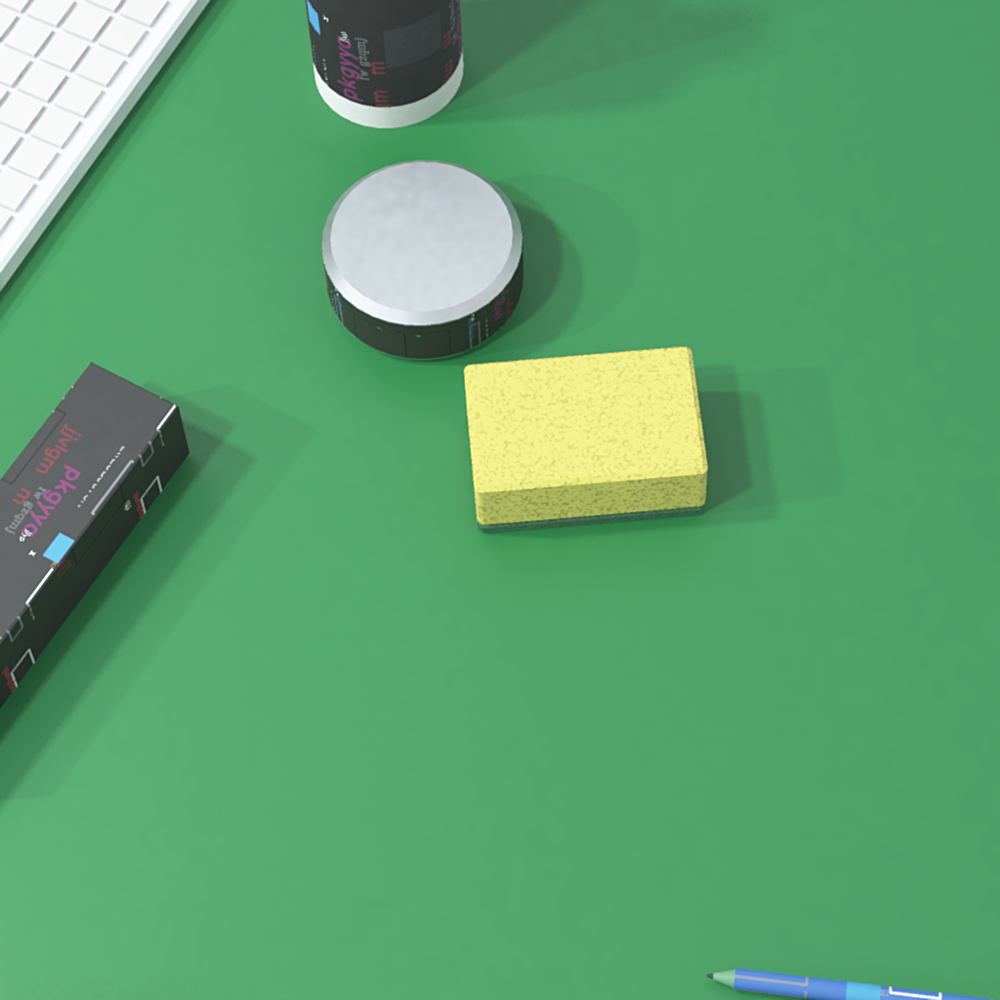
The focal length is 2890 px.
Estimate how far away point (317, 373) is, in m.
1.229
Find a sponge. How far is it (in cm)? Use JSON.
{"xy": [585, 439], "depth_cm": 116.7}
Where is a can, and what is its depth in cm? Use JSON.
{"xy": [423, 259], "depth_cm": 121.4}
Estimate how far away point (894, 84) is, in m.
1.297
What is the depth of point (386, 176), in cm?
123.6
